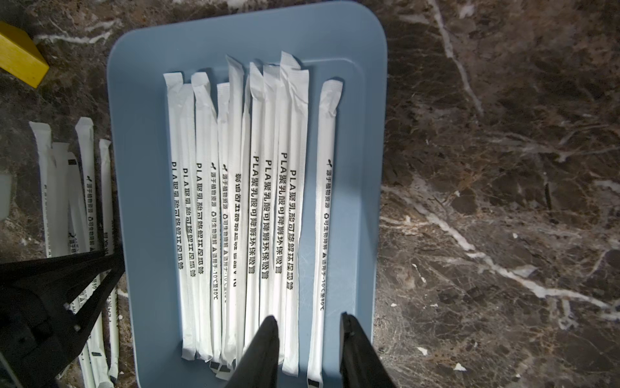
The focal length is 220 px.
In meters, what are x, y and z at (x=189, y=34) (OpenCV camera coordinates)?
(-0.077, -0.101, 0.143)

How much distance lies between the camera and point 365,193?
0.160 meters

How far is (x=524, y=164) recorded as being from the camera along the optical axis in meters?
0.146

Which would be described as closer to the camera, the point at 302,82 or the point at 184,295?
the point at 302,82

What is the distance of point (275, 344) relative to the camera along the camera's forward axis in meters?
0.084

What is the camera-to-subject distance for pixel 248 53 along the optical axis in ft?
0.515

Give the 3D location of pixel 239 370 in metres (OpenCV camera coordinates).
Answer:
(-0.020, 0.046, 0.063)

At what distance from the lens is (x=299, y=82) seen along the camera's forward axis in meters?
0.158

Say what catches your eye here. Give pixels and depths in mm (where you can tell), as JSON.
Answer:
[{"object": "light blue storage box", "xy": [140, 168], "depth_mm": 171}, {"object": "yellow block", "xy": [20, 53]}, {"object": "single straw", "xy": [326, 201], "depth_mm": 166}]

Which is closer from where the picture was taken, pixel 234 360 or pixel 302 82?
pixel 302 82

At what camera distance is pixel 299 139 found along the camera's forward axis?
0.538ft

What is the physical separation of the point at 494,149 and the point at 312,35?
141 millimetres

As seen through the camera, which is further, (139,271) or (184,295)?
(184,295)

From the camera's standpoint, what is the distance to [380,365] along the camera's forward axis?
6.5 centimetres

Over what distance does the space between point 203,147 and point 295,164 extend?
80 millimetres

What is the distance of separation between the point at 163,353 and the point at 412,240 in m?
0.235

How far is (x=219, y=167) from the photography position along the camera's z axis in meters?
0.179

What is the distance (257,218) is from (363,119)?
10.8 cm
